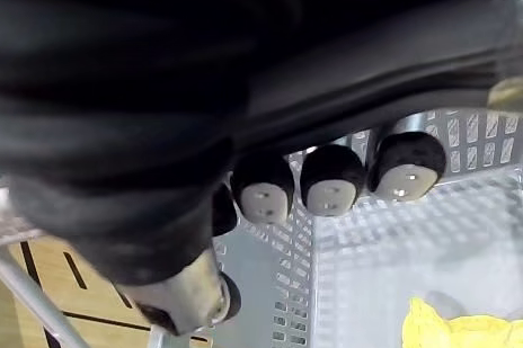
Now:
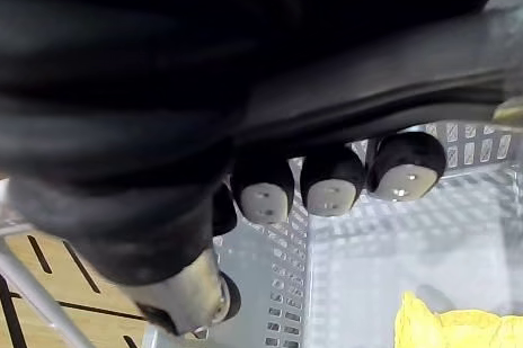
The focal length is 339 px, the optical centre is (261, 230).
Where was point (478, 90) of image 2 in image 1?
on the gripper
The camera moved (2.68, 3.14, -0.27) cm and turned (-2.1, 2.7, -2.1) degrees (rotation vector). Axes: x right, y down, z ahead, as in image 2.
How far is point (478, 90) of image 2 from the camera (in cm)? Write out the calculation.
Match in image 1: it moves with the camera, so can't triangulate
Estimated depth ~ 6.2 cm
